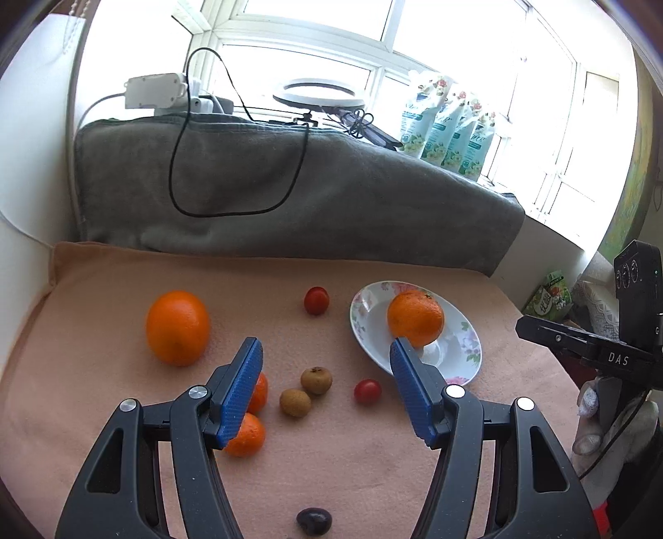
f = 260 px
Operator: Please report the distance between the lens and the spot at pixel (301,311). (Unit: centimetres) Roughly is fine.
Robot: 30 centimetres
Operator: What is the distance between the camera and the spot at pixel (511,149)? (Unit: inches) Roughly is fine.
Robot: 44 inches
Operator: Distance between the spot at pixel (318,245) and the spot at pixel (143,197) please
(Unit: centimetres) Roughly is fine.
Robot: 26 centimetres
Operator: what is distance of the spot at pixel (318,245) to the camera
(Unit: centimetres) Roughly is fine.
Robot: 35 centimetres
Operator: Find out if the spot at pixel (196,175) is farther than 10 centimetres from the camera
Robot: yep
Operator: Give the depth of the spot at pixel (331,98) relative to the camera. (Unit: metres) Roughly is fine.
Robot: 0.47 metres
